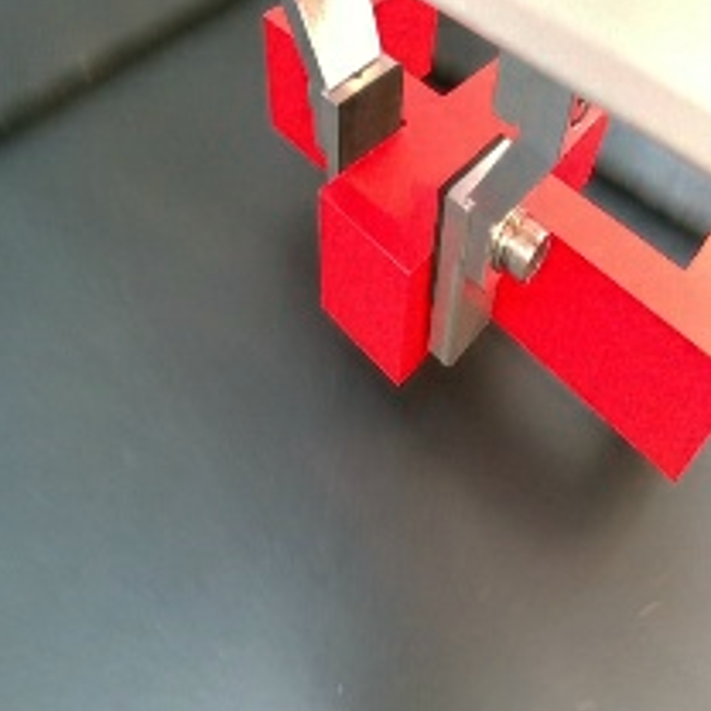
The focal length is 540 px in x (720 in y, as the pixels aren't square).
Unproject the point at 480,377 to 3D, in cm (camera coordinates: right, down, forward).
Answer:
(4.0, 0.5, 17.1)

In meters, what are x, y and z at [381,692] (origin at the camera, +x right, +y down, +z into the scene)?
(0.006, 0.060, 0.124)

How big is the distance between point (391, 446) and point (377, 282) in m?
0.04

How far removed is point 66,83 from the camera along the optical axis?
0.23 m

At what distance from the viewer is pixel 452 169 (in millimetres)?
153

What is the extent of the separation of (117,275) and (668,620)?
18.6cm

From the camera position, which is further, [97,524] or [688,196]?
[688,196]

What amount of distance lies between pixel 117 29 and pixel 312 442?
0.18 metres

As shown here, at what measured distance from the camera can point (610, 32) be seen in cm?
6.4

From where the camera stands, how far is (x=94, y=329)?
0.575 feet

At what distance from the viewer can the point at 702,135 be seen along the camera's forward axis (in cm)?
6.1

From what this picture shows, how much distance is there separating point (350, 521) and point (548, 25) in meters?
0.10

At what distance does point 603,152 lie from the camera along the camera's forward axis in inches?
8.39

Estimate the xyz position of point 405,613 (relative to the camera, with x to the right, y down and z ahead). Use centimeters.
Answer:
(1.3, 4.9, 13.4)

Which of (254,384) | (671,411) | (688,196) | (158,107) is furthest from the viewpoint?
(158,107)

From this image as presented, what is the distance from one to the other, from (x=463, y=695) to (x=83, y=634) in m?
0.09

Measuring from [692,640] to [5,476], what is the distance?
187 millimetres

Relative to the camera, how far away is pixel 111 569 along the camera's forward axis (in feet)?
0.45

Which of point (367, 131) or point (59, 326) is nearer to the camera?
point (367, 131)

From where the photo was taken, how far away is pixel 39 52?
8.84 inches

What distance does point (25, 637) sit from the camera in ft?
0.42

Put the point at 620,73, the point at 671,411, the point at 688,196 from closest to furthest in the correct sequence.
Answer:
the point at 620,73 → the point at 671,411 → the point at 688,196
